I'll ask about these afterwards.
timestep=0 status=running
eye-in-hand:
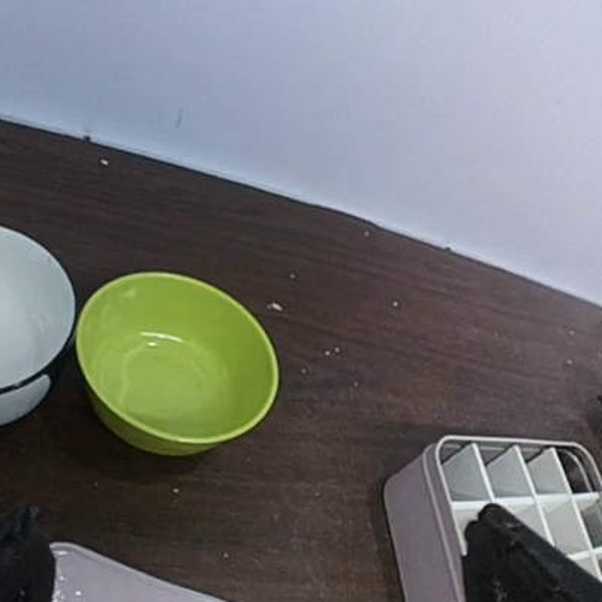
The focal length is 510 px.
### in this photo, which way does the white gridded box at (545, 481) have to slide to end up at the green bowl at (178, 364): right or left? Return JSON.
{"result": "left"}

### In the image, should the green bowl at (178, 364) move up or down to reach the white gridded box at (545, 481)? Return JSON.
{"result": "down"}

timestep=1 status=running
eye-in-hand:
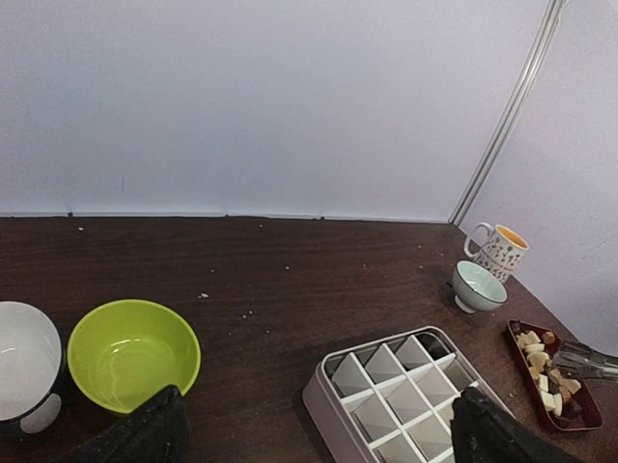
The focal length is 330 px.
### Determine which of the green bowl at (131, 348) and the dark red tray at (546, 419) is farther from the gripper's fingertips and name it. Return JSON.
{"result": "dark red tray"}

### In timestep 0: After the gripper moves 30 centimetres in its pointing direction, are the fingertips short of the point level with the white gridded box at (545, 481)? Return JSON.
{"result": false}

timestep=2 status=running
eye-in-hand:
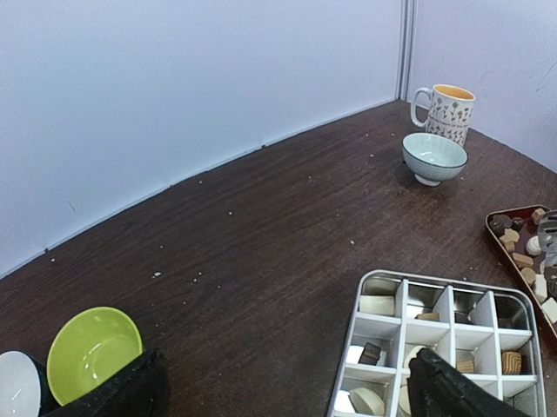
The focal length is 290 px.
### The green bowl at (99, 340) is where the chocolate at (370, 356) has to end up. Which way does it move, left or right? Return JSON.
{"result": "left"}

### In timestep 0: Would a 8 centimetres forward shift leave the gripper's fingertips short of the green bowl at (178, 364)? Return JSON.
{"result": true}

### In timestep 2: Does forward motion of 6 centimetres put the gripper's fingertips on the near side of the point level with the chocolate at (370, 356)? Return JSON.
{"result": true}

